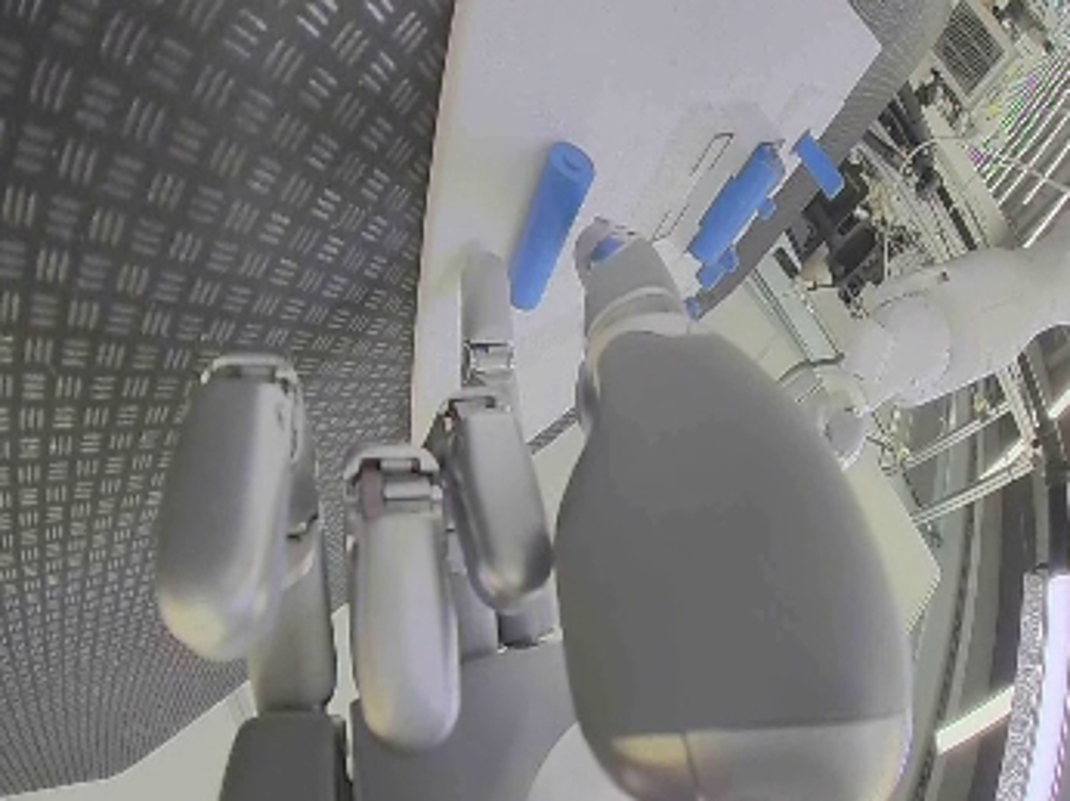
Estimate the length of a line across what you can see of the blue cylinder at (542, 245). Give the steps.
Real span ≈ 4.9 cm
Endpoints: (521, 308), (576, 148)
Apparent span = √((576 − 521)² + (308 − 148)²) = 169 px
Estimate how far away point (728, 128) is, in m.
0.156
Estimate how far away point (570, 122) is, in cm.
11.2
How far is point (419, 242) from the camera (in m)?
0.113
